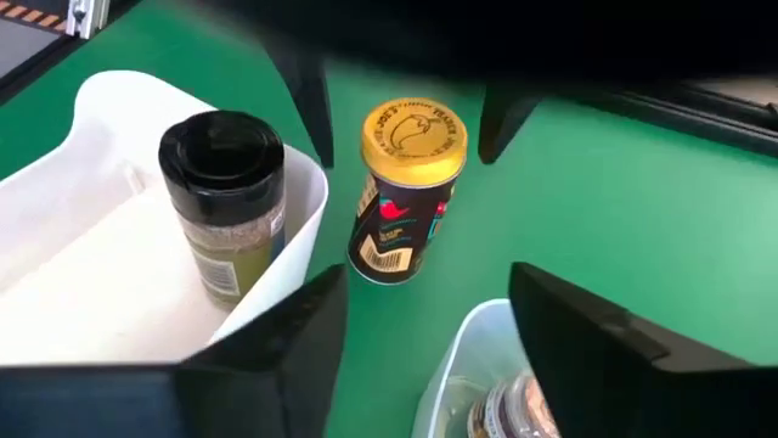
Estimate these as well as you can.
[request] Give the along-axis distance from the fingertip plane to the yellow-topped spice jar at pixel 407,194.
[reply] 75mm
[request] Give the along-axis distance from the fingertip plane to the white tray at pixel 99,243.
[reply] 111mm
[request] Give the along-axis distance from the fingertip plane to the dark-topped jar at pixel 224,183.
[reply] 40mm
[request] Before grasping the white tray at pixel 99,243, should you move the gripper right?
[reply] No
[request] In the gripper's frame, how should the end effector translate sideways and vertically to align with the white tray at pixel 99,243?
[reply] 178mm to the left / 40mm down
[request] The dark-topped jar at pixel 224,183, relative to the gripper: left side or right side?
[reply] Left
